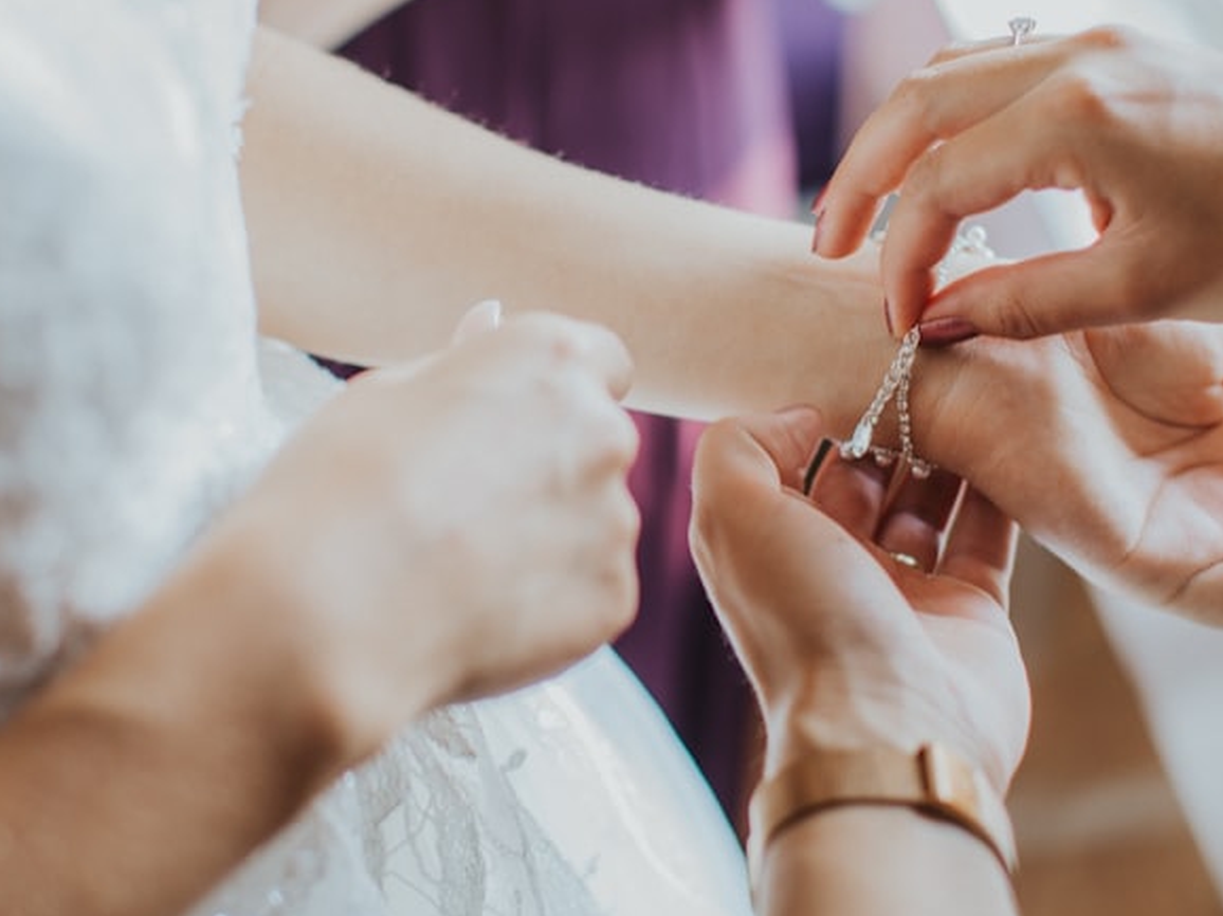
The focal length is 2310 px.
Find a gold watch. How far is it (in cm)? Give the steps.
Location: (883, 785)
Endpoints: (752, 796), (1006, 804)
Span in pixels = sqrt((1006 - 752)^2 + (804 - 796)^2) = 254 px
Physical span: about 5.8 cm
Depth = focal length * physical span / span in pixels = 2310 * 5.8 / 254 = 52.7 cm
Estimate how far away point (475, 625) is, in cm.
45.5
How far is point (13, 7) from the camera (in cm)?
39.6
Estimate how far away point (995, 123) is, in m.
0.580
